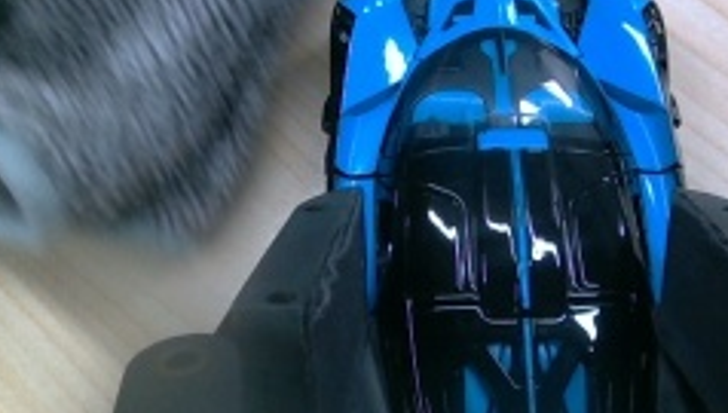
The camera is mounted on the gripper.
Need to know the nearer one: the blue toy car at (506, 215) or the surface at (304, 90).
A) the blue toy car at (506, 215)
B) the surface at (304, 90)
A)
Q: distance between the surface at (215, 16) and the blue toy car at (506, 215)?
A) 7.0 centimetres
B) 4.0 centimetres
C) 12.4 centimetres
A)
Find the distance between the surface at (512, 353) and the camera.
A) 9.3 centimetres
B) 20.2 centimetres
A)
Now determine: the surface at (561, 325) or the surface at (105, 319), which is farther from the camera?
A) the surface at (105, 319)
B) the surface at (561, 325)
A)
